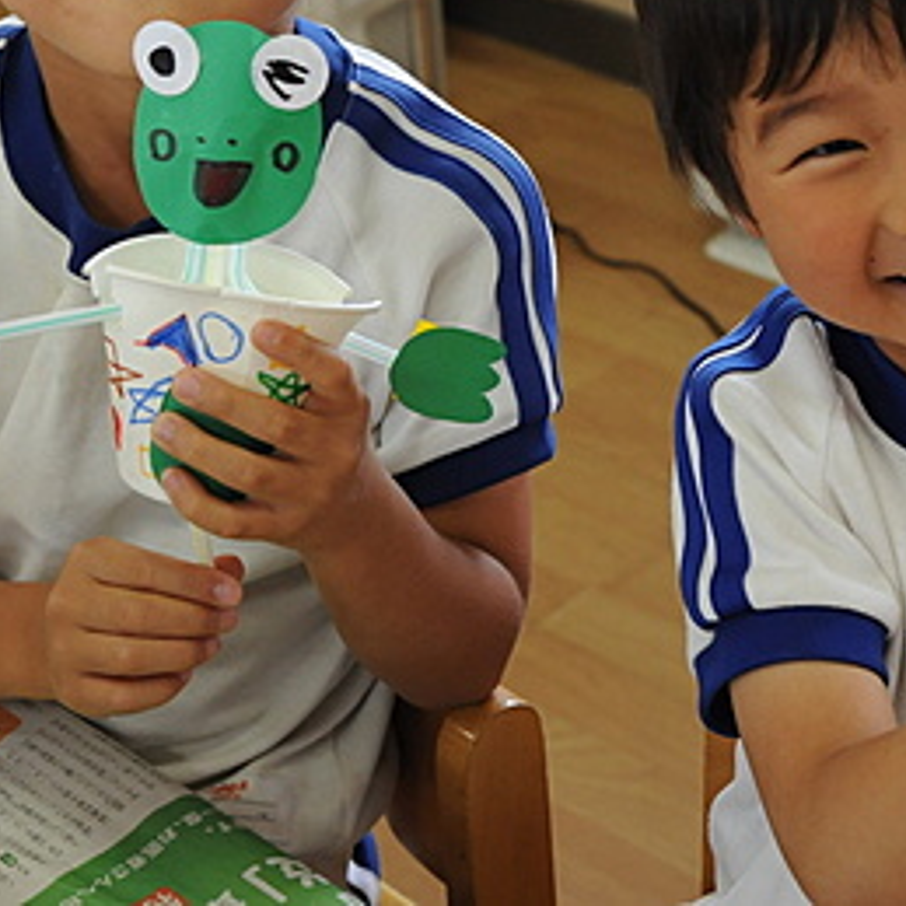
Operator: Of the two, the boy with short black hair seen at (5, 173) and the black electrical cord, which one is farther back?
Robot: The black electrical cord
